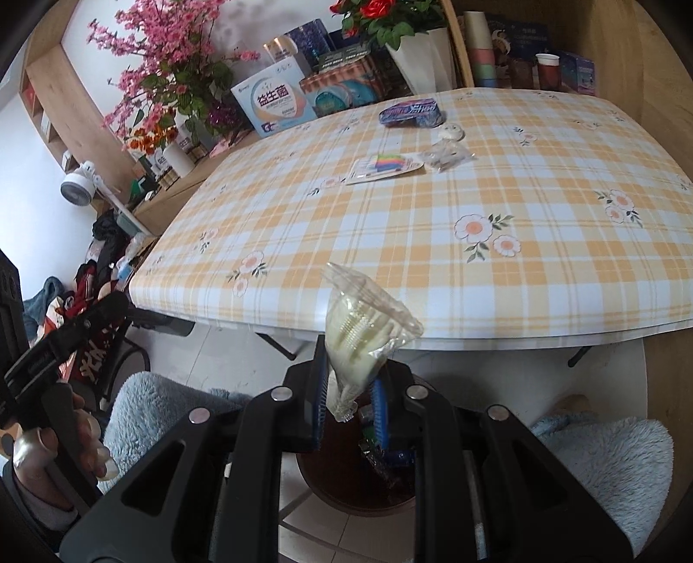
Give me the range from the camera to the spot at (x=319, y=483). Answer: Its depth is about 340mm.
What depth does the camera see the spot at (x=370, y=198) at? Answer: 324mm.
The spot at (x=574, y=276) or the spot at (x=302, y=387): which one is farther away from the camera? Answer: The spot at (x=574, y=276) is further.
